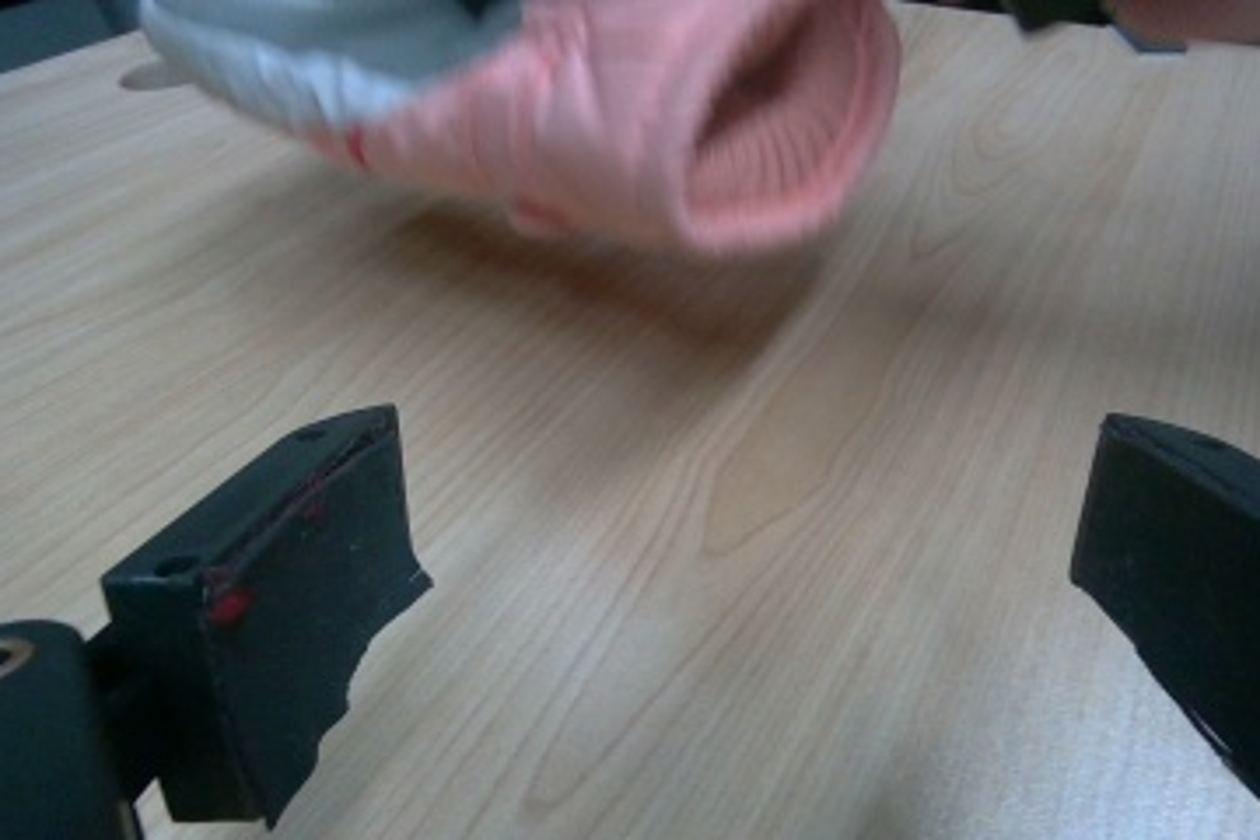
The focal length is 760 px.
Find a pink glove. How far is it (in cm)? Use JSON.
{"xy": [663, 124], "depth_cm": 14.7}
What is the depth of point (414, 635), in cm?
14.9
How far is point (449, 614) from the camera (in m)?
0.15
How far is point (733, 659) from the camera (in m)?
0.14
